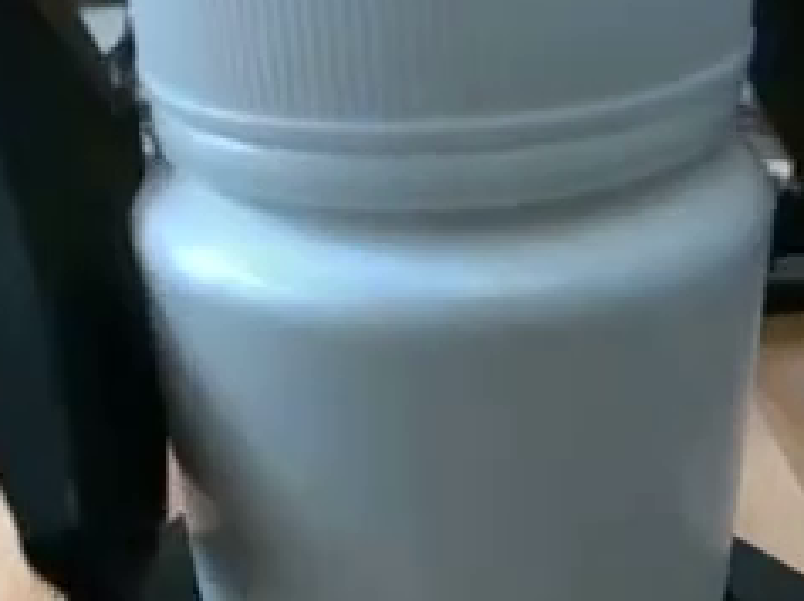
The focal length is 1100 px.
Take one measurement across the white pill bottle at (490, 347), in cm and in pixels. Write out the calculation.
Real size ≈ 3.6 cm
Edges: (165, 363), (759, 334)
Size in the image = √((759 - 165)² + (363 - 334)²) = 595 px
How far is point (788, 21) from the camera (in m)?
0.069
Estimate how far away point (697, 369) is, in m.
0.063
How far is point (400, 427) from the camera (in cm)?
6.0
